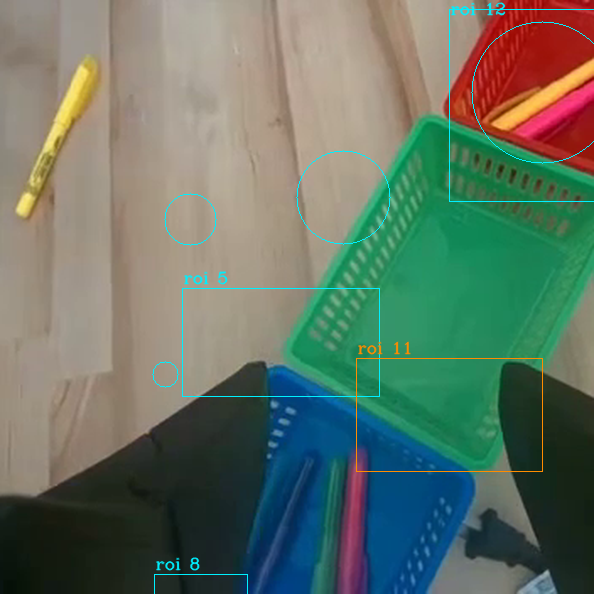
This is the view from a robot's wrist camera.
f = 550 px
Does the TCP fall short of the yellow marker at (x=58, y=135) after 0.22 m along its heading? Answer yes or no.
yes
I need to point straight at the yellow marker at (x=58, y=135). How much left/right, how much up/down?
left 0.221 m, then up 0.023 m
